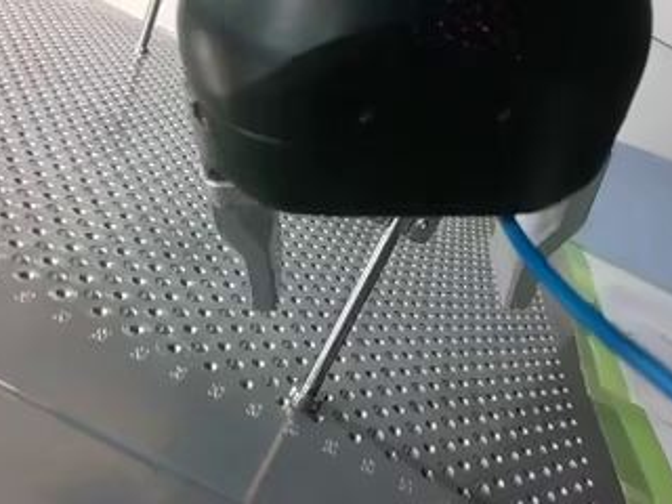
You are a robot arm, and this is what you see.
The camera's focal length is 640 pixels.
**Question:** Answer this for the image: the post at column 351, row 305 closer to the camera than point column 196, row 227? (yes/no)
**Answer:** yes

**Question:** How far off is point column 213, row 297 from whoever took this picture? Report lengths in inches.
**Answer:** 14.6

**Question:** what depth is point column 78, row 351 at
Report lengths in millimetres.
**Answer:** 284

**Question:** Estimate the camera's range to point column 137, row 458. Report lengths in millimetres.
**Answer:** 247

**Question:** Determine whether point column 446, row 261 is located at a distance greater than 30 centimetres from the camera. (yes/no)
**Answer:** yes

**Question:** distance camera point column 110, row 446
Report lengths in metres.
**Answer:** 0.247

